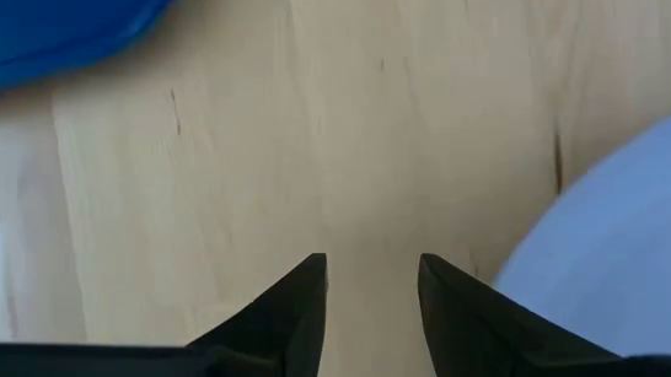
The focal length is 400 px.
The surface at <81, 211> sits 20.9 centimetres from the camera.
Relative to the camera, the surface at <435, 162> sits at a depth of 16.9 centimetres.
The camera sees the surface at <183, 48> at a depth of 19.8 centimetres.
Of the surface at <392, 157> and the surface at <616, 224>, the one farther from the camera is the surface at <392, 157>.
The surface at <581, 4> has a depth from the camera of 15.8 centimetres.
